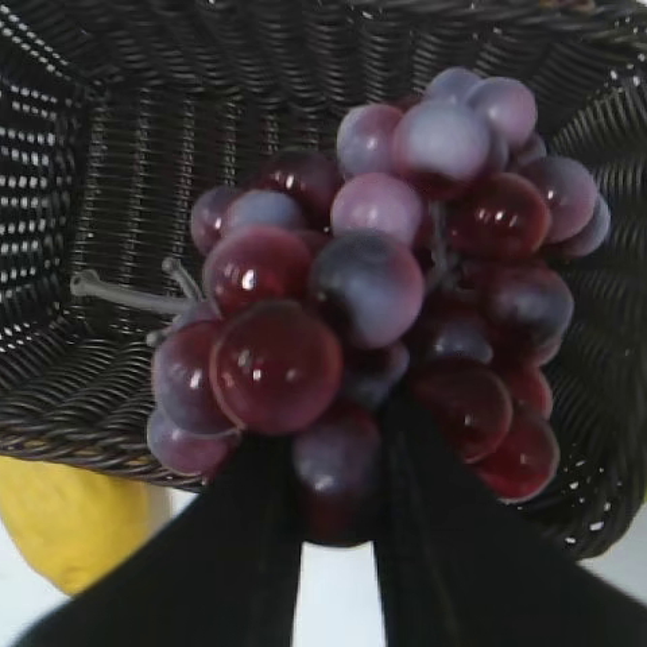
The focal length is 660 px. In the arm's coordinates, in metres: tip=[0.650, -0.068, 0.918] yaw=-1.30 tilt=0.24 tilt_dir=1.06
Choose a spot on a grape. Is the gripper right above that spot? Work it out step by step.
Grape: pixel (371, 283)
Where the gripper would land: (341, 437)
Offset right in the image: about 0.007 m
Offset up in the image: about 0.032 m
Image right, in the arm's axes = (cos(yaw), sin(yaw)) = (cos(-1.30), sin(-1.30)) = (0.267, -0.964)
Image up, in the arm's axes = (-sin(yaw), cos(yaw)) = (0.964, 0.267)
Move = offset right * image right + offset up * image up = 0.007 * (0.267, -0.964) + 0.032 * (0.964, 0.267) = (0.033, 0.002) m
Target = tip + move = (0.650, -0.068) + (0.033, 0.002) = (0.683, -0.066) m
Distance to move = sqrt(0.033^2 + 0.002^2) = 0.033 m
Lined up (within 0.02 m)? 0.033 >= 0.02, so no
